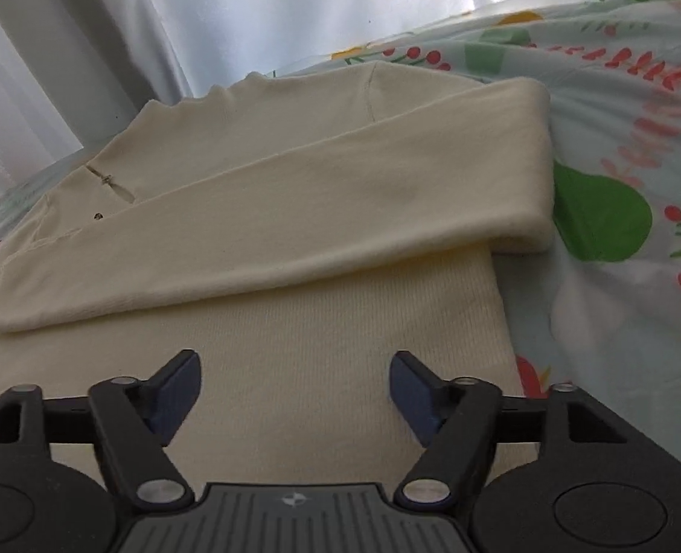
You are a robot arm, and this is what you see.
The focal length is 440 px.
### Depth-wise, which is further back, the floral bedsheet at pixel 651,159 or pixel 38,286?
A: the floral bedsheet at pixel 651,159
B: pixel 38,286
B

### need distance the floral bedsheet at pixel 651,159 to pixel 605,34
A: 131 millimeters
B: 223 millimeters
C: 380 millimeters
A

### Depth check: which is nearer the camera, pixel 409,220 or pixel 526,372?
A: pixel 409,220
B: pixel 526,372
B

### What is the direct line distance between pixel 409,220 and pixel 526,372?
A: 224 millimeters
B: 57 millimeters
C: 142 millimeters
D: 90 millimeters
D

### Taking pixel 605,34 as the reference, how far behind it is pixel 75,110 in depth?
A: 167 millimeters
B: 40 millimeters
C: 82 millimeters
A

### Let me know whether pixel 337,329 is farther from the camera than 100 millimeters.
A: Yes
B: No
A

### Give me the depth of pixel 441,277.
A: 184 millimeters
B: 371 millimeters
A

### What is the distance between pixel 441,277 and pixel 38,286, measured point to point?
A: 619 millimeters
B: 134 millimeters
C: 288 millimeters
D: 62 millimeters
C

